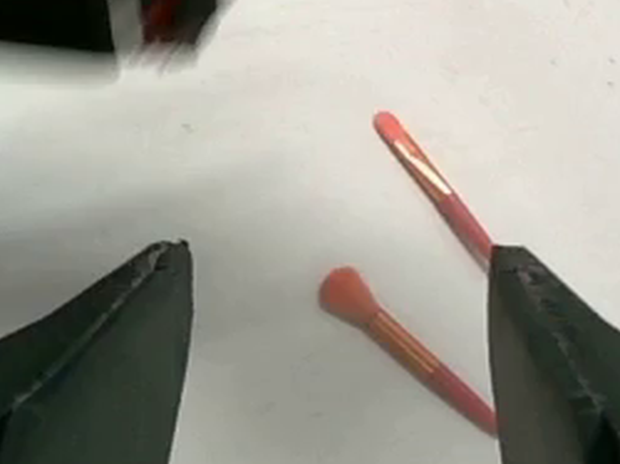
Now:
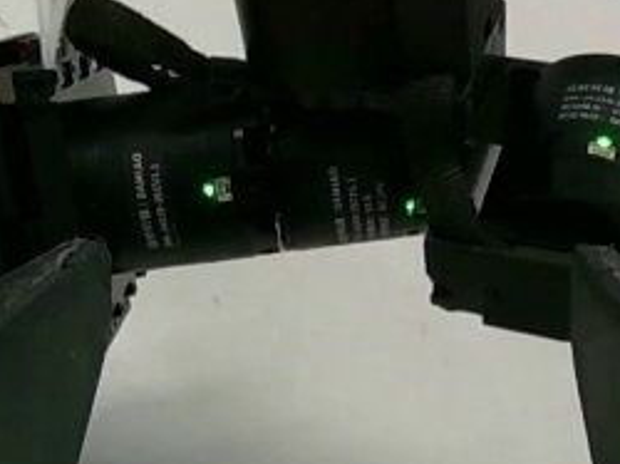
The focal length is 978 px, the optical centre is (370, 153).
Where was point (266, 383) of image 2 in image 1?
[252, 214]
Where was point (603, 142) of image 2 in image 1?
moved
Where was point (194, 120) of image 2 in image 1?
moved
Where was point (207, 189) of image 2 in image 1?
moved
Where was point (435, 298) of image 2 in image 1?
moved
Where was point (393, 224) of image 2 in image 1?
moved
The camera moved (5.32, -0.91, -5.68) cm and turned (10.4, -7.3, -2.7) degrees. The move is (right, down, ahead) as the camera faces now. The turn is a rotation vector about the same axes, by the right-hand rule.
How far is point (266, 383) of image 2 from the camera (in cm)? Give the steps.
Same point in image 1: (252, 214)
Lens distortion: small
Corrected for the turn = (252, 214) rotated by (-10.4, 7.3, 2.7) degrees = (369, 392)
Shift in x = 369 − 266 = 103 px
Pixels from centre = 369 − 370 = -1 px
Depth = (focal length × move right − pixels from centre × move ahead) / shift = (978 × 5.32 − (-1) × (-5.68)) / 103 = (5202.96 − 5.68) / 103 = 5197.28 / 103 = 50.5 cm
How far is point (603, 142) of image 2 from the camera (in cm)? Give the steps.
Same point in image 1: it moved, so can't triangulate
Estimated depth ≈ 25.9 cm
